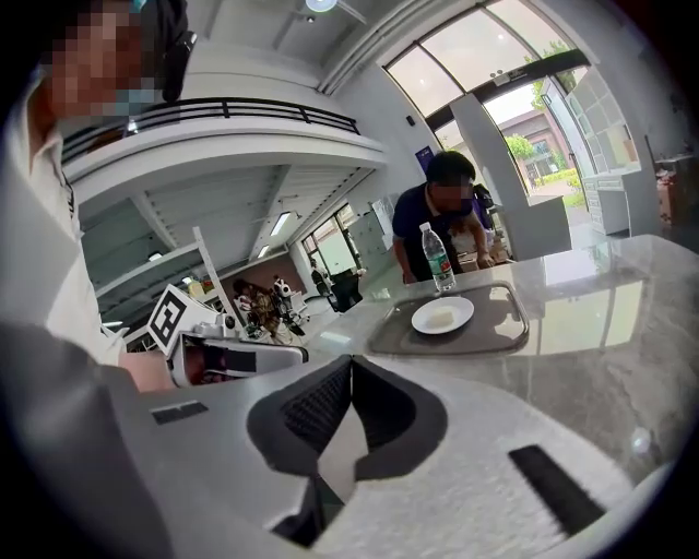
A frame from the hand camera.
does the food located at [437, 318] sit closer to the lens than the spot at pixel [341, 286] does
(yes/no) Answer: Yes
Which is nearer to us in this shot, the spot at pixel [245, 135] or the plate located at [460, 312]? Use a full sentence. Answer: Of the two, the spot at pixel [245, 135] and the plate located at [460, 312], the one nearest the camera is the plate located at [460, 312].
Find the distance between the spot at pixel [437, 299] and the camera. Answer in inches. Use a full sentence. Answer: The range from the camera to the spot at pixel [437, 299] is 17.4 inches.
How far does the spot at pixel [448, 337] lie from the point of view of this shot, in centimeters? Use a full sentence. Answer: The z-distance from the camera to the spot at pixel [448, 337] is 30.4 centimeters.
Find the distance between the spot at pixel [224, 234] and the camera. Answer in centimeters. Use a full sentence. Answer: Along the camera's viewing axis, the spot at pixel [224, 234] is 323.7 centimeters out.
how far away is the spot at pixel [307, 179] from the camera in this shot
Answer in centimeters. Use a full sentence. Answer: Along the camera's viewing axis, the spot at pixel [307, 179] is 298.6 centimeters out.
